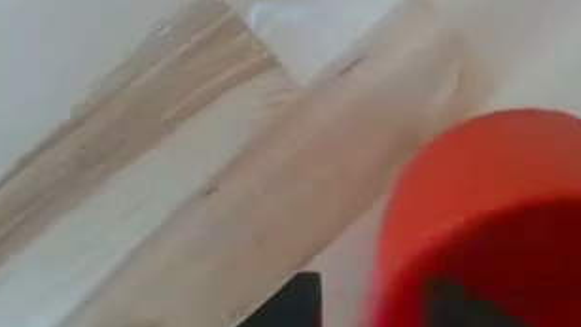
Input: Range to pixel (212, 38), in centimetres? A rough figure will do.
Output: 19 centimetres
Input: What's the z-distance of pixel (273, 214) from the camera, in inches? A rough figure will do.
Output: 8 inches
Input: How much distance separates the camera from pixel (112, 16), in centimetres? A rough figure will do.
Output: 19 centimetres
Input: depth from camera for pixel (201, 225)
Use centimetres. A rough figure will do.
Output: 20 centimetres
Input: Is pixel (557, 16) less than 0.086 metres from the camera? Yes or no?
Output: no
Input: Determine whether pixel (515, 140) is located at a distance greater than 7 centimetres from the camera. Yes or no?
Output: yes
